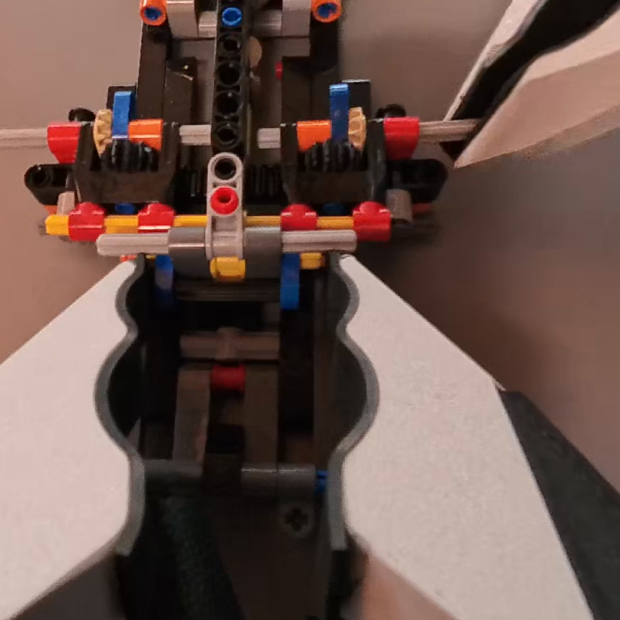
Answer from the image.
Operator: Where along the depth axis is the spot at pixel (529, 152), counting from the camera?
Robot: 0.145 meters
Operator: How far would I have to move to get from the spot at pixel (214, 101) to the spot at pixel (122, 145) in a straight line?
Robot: 0.024 meters
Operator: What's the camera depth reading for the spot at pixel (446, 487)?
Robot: 0.079 meters
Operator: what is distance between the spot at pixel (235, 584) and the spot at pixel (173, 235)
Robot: 0.081 meters
